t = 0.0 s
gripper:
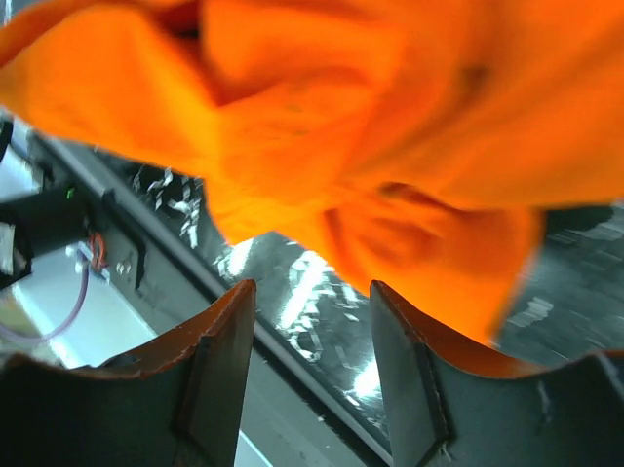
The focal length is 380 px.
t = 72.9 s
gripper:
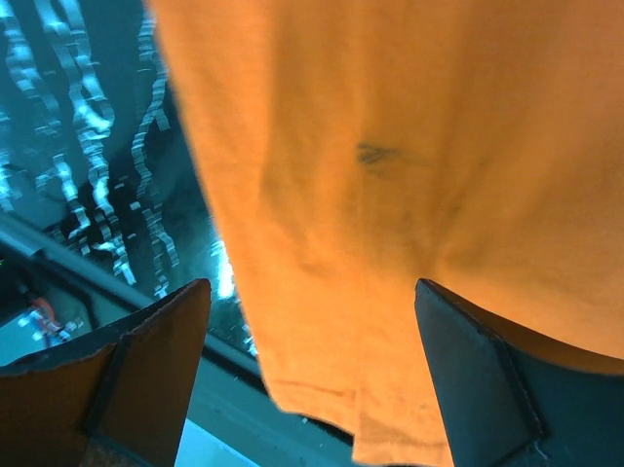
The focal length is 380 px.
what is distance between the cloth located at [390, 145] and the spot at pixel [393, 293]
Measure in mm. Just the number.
70
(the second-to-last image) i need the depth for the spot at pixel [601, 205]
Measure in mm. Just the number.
137
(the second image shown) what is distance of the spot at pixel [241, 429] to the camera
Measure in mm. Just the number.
341
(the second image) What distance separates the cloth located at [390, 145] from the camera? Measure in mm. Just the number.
137
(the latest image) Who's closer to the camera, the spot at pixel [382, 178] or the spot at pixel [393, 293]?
spot at pixel [382, 178]
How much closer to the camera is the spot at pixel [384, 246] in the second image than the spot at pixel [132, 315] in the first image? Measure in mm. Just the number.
274
